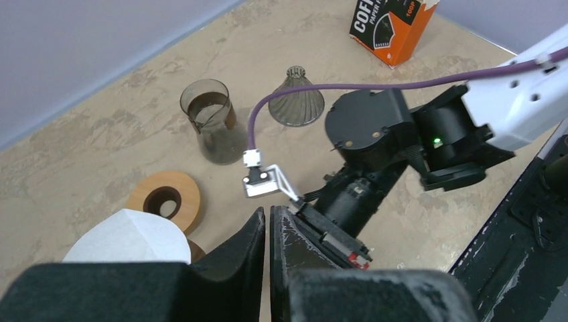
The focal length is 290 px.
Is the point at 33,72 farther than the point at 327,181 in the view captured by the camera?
Yes

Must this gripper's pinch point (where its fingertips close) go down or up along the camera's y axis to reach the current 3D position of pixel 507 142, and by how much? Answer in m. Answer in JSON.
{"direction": "up", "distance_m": 0.042}

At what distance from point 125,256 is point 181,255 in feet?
0.148

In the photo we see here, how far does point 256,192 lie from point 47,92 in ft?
1.800

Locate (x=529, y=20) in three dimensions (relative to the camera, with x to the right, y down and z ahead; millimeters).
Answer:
(500, -296, 591)

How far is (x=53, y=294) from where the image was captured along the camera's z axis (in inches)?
1.25

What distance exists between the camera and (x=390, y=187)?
0.296m

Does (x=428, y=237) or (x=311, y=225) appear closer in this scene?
(x=311, y=225)

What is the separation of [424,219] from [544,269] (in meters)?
0.167

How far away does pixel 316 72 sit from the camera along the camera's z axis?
60.1 centimetres

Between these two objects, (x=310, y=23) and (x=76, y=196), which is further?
(x=310, y=23)

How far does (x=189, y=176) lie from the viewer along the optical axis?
503 mm

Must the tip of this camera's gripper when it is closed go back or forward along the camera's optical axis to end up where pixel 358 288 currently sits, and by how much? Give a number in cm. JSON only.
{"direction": "back", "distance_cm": 11.6}

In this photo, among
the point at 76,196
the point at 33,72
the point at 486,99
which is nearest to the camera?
the point at 486,99

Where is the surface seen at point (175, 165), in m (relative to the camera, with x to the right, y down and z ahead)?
(-0.203, 0.003, 0.515)

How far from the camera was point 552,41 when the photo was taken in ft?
0.660

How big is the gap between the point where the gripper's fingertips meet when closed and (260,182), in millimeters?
162

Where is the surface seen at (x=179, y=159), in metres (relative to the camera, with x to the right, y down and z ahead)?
(-0.196, -0.008, 0.520)

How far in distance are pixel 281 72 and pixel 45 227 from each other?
0.507 meters

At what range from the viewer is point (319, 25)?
2.195 feet

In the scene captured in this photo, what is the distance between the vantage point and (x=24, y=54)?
0.508 m

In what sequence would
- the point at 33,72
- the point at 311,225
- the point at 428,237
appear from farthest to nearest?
the point at 33,72 > the point at 428,237 > the point at 311,225

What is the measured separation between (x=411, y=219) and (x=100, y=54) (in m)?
0.683

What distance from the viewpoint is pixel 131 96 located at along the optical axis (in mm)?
593

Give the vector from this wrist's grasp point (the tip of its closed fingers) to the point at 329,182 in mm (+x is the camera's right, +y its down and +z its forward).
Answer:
(50, -5, 153)

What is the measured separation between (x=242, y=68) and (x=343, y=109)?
0.431 metres

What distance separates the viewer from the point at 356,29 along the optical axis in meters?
0.618
